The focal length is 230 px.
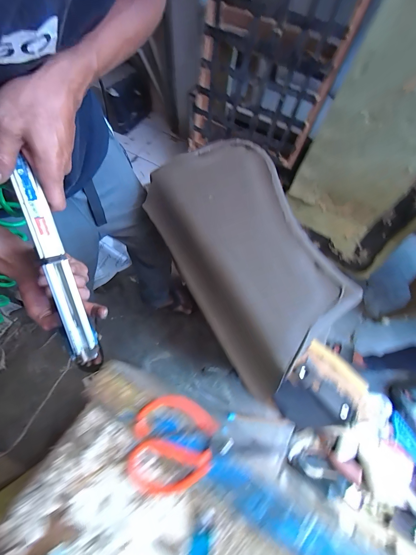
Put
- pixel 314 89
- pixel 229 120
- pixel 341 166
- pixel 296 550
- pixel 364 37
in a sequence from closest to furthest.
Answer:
1. pixel 296 550
2. pixel 364 37
3. pixel 314 89
4. pixel 341 166
5. pixel 229 120

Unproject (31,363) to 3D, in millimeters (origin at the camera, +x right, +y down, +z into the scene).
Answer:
(-743, 364, 963)

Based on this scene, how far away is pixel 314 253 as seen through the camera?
0.421 m

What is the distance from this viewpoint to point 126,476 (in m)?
0.284

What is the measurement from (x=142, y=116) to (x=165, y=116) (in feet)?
0.490

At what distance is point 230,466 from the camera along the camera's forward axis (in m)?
0.293

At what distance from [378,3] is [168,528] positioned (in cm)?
123.4

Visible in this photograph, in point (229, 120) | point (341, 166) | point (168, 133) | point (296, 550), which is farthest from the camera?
point (168, 133)

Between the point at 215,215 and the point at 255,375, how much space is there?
1.038ft

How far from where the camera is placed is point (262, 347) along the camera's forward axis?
385 millimetres

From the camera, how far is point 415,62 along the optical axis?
605mm

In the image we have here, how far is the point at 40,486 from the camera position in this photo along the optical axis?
27.8cm

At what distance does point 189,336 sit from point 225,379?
247mm

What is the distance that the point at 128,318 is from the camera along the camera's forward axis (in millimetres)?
1071

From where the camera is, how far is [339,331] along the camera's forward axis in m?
1.316

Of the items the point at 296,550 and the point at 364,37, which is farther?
the point at 364,37

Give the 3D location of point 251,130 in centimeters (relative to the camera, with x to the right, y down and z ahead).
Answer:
(19.5, -65.2, 101.1)

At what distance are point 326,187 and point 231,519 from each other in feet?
3.849

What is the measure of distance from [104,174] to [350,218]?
3.541 ft

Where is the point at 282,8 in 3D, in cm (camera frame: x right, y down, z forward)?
(23.9, -86.2, 73.3)

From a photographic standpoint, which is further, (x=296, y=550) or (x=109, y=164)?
(x=109, y=164)

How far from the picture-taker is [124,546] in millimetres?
264
